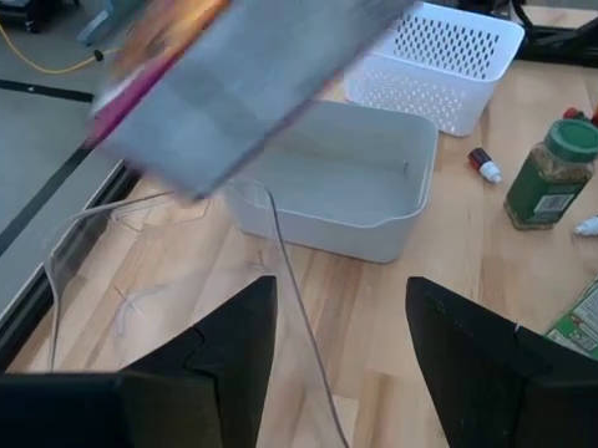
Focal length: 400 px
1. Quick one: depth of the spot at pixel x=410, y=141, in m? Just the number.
0.419
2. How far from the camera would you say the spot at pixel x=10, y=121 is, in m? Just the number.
1.983
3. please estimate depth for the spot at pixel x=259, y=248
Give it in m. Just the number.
0.409
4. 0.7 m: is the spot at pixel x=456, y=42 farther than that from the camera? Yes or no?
no
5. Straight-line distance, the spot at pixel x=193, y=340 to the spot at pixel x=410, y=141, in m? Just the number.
0.389
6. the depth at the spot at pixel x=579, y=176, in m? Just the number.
0.343
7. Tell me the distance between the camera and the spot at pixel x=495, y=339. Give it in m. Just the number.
0.068
